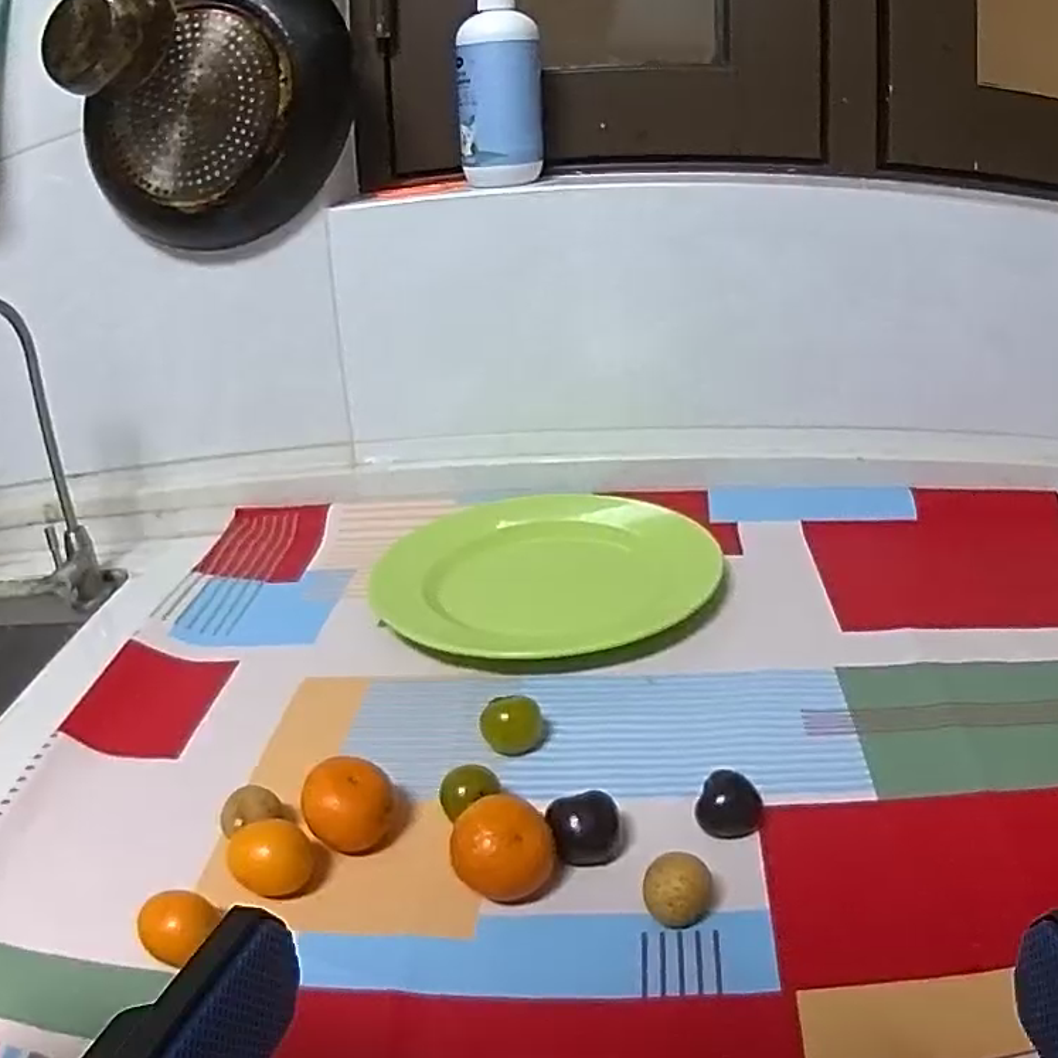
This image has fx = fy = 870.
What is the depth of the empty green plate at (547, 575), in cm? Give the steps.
Real size ~ 22.2 cm
Opposite edges: (365, 587), (728, 575)
Apparent size = sqrt((728 - 365)**2 + (587 - 575)**2) = 363 px
Depth = focal length * real size / apparent size = 870 * 22.2 / 363 = 53.2 cm
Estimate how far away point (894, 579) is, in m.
0.556
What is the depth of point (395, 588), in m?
0.519
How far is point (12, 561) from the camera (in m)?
0.633
